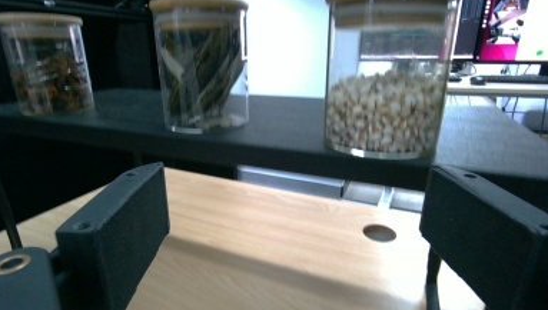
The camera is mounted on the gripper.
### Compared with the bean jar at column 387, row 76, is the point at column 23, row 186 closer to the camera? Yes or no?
no

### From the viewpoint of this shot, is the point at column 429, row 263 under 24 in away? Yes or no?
yes

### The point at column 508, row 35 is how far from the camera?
I'd say 152.4 cm.

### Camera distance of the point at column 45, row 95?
Maybe 27.7 cm.

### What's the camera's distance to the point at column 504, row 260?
Roughly 6.7 cm.

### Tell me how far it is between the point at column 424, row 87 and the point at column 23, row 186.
Roughly 143.0 cm.

